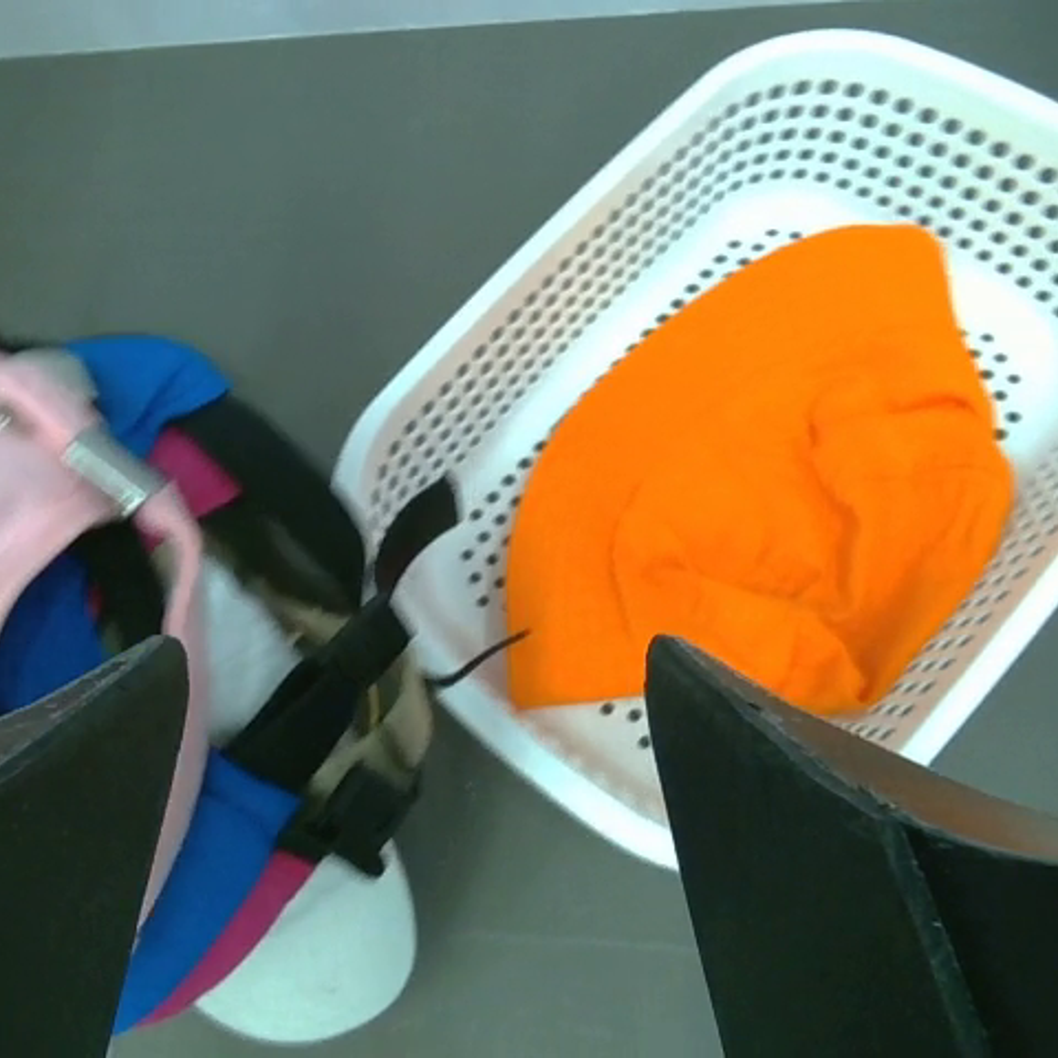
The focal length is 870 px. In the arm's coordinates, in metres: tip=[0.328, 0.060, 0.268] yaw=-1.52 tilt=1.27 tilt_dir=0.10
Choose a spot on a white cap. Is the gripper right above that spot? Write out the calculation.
White cap: pixel (309, 970)
Going straight down, the gripper lands at: (497, 801)
Error right in the picture: about -0.064 m
Error up in the picture: about -0.064 m
Picture right, in the arm's axes = (cos(yaw), sin(yaw)) = (cos(-1.52), sin(-1.52)) = (0.051, -0.999)
Picture up, in the arm's axes = (-sin(yaw), cos(yaw)) = (0.999, 0.051)
Move = error right * picture right + error up * picture up = -0.064 * (0.051, -0.999) + (-0.064) * (0.999, 0.051) = (-0.067, 0.061) m
New position = tip + move = (0.328, 0.060) + (-0.067, 0.061) = (0.261, 0.121) m
Distance to move = sqrt((-0.067)^2 + 0.061^2) = 0.091 m
Lined up (within 0.02 m)? 0.091 >= 0.02, so no
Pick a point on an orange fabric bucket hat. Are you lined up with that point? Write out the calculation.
Orange fabric bucket hat: pixel (768, 508)
Going straight down, the gripper lands at: (497, 801)
Error right in the picture: about 0.126 m
Error up in the picture: about 0.125 m
Picture right, in the arm's axes = (cos(yaw), sin(yaw)) = (cos(-1.52), sin(-1.52)) = (0.051, -0.999)
Picture up, in the arm's axes = (-sin(yaw), cos(yaw)) = (0.999, 0.051)
Move = error right * picture right + error up * picture up = 0.126 * (0.051, -0.999) + 0.125 * (0.999, 0.051) = (0.131, -0.119) m
New position = tip + move = (0.328, 0.060) + (0.131, -0.119) = (0.459, -0.059) m
Distance to move = sqrt(0.131^2 + (-0.119)^2) = 0.177 m
Lined up (within 0.02 m)? 0.177 >= 0.02, so no
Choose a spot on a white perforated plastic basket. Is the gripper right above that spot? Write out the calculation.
White perforated plastic basket: pixel (552, 247)
Going straight down, the gripper lands at: (497, 801)
Error right in the picture: about 0.034 m
Error up in the picture: about 0.222 m
Picture right, in the arm's axes = (cos(yaw), sin(yaw)) = (cos(-1.52), sin(-1.52)) = (0.051, -0.999)
Picture up, in the arm's axes = (-sin(yaw), cos(yaw)) = (0.999, 0.051)
Move = error right * picture right + error up * picture up = 0.034 * (0.051, -0.999) + 0.222 * (0.999, 0.051) = (0.224, -0.023) m
New position = tip + move = (0.328, 0.060) + (0.224, -0.023) = (0.552, 0.037) m
Distance to move = sqrt(0.224^2 + (-0.023)^2) = 0.225 m
Lined up (within 0.02 m)? 0.225 >= 0.02, so no
